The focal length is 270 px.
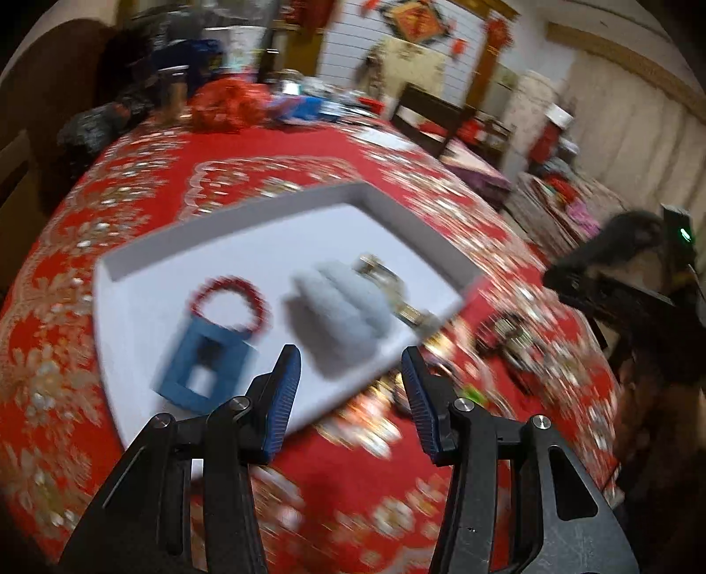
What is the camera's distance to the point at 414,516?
0.133m

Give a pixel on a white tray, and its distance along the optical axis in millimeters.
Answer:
(247, 230), 288 millimeters

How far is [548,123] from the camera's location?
2180 mm

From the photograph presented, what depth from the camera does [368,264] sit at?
9.53 inches

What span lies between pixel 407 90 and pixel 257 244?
3.191 feet

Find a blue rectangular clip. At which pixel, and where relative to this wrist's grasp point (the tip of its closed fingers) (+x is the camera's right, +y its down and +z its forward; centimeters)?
(203,367), offset (-10.8, 2.4, 4.6)

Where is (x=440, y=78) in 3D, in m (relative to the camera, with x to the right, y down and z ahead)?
(1.016, -2.329, 2.217)

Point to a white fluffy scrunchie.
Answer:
[340,305]

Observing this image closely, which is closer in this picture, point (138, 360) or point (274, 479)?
point (274, 479)

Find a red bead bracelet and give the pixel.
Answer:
[230, 303]

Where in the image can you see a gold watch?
(388, 287)

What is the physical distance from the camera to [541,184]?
209.8 centimetres

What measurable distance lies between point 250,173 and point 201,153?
152mm

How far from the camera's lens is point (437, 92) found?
2350 millimetres

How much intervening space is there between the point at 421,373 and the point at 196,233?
0.253 metres

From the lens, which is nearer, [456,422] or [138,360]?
[456,422]

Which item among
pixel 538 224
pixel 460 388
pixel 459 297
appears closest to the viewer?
pixel 460 388

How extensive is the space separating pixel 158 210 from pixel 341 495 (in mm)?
375

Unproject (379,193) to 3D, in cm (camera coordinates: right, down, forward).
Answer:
(4.1, -12.7, 34.7)

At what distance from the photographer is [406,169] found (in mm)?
526

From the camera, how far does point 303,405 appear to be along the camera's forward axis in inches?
6.92

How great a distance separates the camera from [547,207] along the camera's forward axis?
201.2 cm
